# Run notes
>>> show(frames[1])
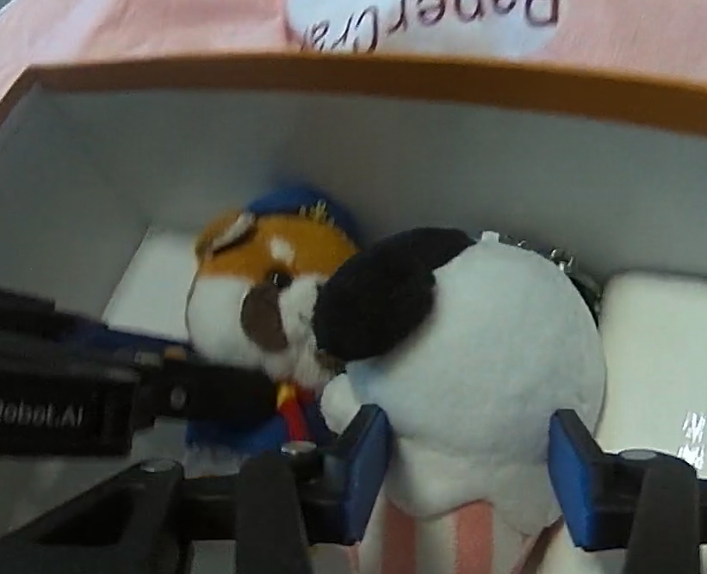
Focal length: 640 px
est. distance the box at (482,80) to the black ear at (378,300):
7 centimeters
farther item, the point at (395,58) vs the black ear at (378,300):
the point at (395,58)
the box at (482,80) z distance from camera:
16 centimeters
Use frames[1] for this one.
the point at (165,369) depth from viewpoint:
17 centimeters
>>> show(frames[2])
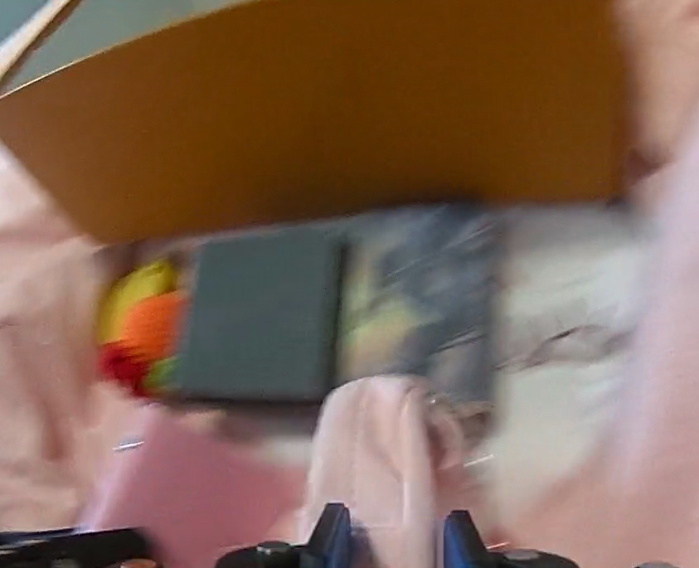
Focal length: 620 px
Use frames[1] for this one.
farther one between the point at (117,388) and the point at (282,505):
the point at (117,388)
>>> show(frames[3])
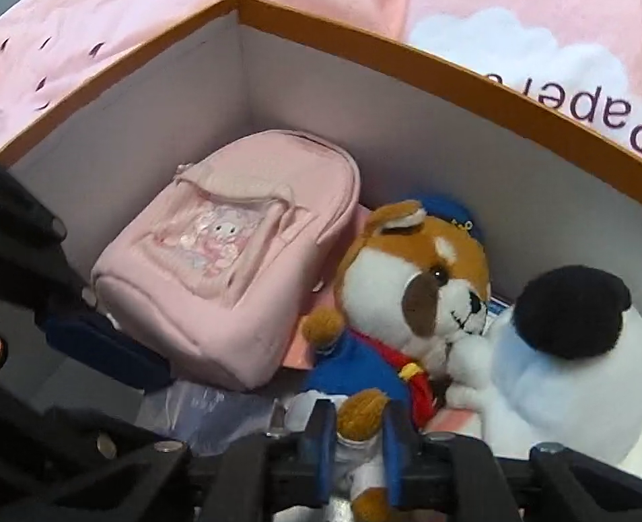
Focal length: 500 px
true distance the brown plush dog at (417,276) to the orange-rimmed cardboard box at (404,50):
8 centimeters
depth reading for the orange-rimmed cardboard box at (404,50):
17 centimeters
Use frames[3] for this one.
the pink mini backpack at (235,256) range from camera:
19 centimeters
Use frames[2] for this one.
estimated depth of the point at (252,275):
27 centimeters
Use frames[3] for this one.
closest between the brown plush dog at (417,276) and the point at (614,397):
the point at (614,397)
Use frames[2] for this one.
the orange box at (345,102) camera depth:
23 centimeters
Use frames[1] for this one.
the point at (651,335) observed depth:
19 centimeters
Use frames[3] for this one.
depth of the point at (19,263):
13 centimeters
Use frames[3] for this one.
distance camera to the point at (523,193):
18 centimeters
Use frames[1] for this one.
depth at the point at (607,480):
9 centimeters
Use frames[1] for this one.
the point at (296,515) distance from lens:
8 centimeters
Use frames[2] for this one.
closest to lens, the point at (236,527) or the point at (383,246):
the point at (236,527)
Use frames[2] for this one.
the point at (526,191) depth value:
26 centimeters
